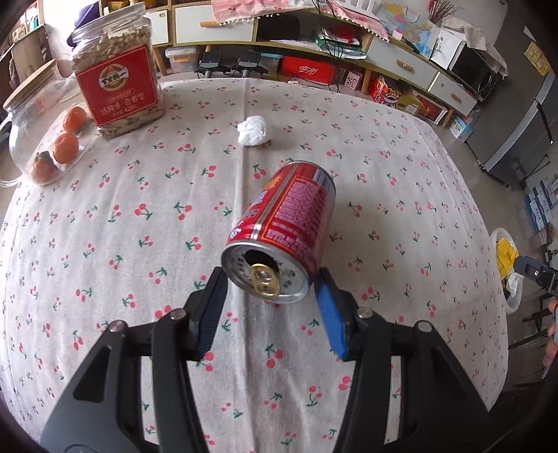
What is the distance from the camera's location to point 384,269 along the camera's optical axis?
16.7 centimetres

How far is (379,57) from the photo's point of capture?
74.6 centimetres

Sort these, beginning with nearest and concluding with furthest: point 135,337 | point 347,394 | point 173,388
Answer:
point 173,388 < point 135,337 < point 347,394

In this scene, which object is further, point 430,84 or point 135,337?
point 430,84

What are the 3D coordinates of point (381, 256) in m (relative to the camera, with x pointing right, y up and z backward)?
(0.100, -0.034, -0.172)

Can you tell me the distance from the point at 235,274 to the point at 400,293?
0.484 feet

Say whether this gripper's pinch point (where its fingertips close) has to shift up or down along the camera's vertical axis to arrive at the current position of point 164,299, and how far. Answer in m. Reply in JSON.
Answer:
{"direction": "down", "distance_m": 0.021}

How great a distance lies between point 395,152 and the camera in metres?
0.247

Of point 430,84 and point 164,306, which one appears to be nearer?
point 164,306

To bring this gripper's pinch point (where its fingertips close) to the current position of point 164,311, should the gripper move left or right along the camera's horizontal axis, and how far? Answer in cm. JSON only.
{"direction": "left", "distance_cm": 7.2}

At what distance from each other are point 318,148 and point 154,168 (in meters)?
0.171

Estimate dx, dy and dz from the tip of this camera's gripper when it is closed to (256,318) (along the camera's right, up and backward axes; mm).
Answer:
(-9, -32, -3)

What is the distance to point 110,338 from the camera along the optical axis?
0.172 ft

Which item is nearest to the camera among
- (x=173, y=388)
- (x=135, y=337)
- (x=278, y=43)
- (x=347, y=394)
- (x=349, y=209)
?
(x=173, y=388)

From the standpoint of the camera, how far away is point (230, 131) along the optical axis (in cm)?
21.1

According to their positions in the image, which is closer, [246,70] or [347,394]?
[347,394]

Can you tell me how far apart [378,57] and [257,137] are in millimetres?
1083

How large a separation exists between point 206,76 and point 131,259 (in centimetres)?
93.4

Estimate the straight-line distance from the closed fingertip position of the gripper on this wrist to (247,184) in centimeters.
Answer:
8.4

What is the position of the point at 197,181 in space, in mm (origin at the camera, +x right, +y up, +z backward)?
(-62, 33, -177)

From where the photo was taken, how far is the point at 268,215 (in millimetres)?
101

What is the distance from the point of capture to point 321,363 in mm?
125

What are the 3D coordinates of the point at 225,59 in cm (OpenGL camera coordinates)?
(-21.1, 76.2, -80.0)

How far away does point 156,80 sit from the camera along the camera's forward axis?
17.7cm

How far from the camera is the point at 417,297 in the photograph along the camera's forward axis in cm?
15.7

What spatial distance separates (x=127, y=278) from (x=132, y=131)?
0.174 meters

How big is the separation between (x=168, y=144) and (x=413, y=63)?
1276 millimetres
